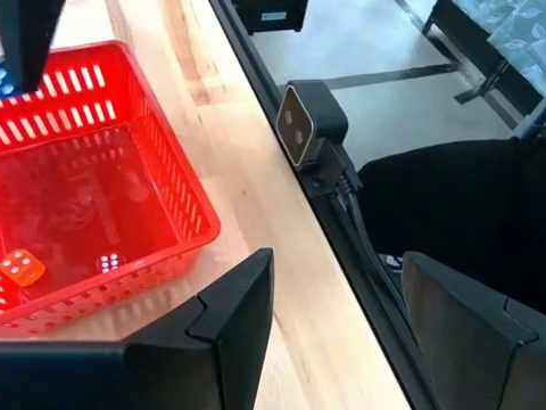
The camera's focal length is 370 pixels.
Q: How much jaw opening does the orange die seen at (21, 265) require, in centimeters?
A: 1.9 cm.
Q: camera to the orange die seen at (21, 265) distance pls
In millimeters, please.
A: 187 mm.
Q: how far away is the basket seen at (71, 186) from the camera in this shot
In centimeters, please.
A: 23.0 cm.
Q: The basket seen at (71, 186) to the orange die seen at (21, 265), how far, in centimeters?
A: 6.1 cm.
